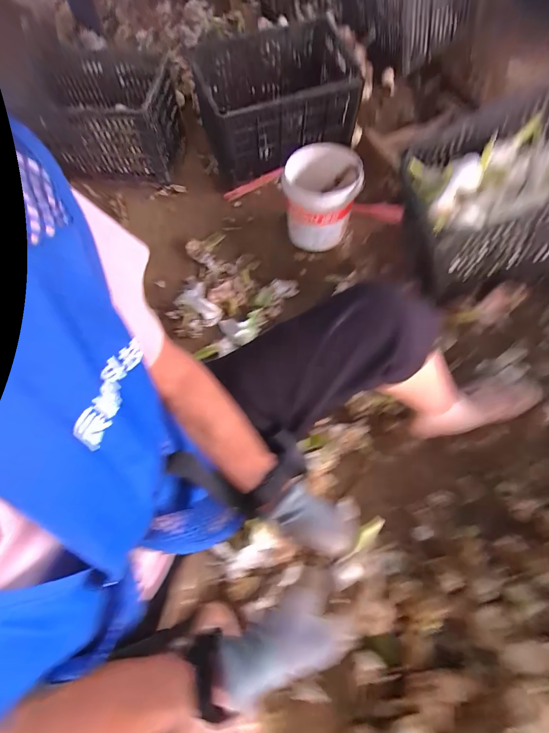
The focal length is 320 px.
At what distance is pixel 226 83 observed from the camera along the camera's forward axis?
1.14 meters

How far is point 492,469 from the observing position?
62.7 cm

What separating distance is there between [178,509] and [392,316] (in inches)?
11.60

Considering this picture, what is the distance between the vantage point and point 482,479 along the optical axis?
0.63 m

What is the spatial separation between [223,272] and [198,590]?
74.3cm

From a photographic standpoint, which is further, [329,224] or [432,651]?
[329,224]

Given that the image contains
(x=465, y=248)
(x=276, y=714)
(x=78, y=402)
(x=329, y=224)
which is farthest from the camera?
(x=329, y=224)

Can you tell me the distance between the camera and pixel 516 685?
1.413 ft

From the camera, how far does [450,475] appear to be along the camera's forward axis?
2.120 feet

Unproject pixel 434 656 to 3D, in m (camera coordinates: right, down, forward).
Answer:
(0.256, 0.462, 0.505)

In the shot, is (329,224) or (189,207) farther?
(189,207)

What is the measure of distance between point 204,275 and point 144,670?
80.5cm

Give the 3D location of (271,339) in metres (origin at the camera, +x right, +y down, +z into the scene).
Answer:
(-0.004, -0.036, 0.428)

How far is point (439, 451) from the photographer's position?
677 mm

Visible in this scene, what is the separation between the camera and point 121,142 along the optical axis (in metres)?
0.95

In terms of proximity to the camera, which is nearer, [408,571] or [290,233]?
[408,571]

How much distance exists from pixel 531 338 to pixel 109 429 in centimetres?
82.6

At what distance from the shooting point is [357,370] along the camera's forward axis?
1.217 ft

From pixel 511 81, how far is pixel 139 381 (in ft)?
4.85

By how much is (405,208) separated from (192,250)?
26.28 inches

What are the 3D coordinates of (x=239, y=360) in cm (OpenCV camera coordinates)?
(-4.8, -0.8, 43.3)

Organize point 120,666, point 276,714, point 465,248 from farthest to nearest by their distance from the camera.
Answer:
1. point 465,248
2. point 276,714
3. point 120,666

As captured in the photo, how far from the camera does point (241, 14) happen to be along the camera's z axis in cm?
137.0
